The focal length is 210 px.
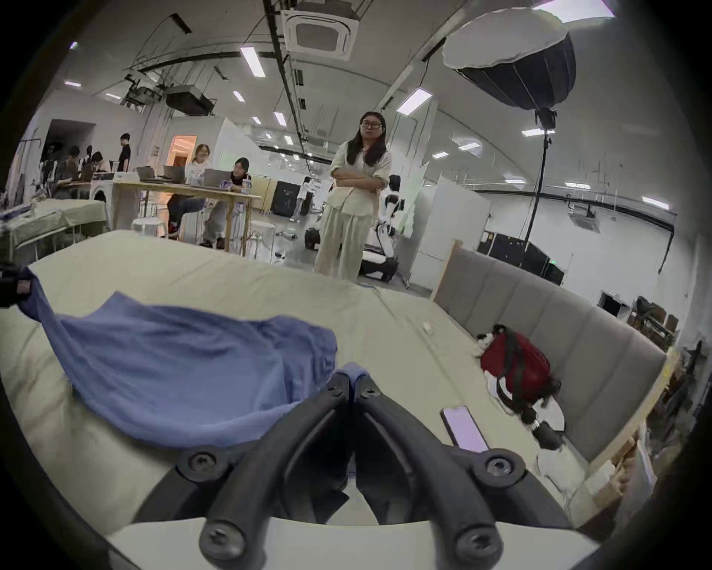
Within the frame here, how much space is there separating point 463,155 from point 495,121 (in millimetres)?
1899

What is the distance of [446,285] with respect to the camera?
1082mm

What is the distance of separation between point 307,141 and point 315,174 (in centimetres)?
135.3

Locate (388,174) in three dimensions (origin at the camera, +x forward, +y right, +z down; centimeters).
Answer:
(131.9, 22.2, -75.9)

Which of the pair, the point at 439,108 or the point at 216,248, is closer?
the point at 216,248

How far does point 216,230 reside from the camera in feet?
6.72

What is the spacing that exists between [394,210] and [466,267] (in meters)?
2.06

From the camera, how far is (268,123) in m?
5.63

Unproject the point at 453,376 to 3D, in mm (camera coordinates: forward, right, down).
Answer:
(516, 271, 255)

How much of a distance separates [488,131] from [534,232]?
133.41 inches

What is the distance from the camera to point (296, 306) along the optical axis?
0.65 metres

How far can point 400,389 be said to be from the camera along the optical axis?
16.86 inches

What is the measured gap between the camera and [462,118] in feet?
14.75

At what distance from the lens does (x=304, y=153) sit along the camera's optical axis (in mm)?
6957

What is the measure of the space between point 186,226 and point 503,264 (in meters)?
3.38

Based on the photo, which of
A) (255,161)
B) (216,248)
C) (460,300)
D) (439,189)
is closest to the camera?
(460,300)

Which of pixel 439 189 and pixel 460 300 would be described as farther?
pixel 439 189

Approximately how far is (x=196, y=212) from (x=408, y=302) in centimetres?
290.6

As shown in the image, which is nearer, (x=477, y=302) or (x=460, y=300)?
(x=477, y=302)

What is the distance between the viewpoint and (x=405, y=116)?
4.62m

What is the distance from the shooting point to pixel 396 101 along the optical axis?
14.585 ft

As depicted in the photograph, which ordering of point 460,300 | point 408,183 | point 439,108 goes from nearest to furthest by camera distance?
point 460,300, point 408,183, point 439,108

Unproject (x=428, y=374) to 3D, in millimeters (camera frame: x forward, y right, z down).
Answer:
(506, 192, 235)
